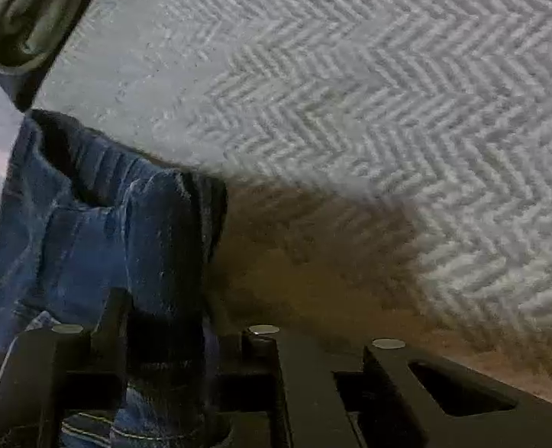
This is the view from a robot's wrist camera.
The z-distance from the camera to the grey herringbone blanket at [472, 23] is 18.0 centimeters.
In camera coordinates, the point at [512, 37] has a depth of 16.8 centimeters.
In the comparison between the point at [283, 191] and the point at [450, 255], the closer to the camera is the point at [450, 255].
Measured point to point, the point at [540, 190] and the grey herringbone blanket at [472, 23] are 6.3 centimeters apart.
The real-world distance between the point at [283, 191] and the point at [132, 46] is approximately 17.9 centimeters.
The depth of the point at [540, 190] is 15.7 centimeters.
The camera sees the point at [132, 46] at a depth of 35.0 centimeters.
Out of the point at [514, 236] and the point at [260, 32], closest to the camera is the point at [514, 236].
